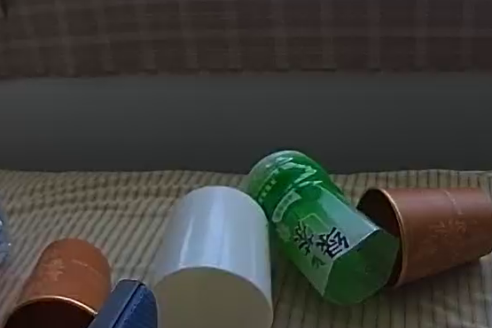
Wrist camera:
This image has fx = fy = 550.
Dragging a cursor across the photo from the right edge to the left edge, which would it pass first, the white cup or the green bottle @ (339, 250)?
the green bottle

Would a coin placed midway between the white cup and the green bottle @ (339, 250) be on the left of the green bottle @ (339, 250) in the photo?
yes

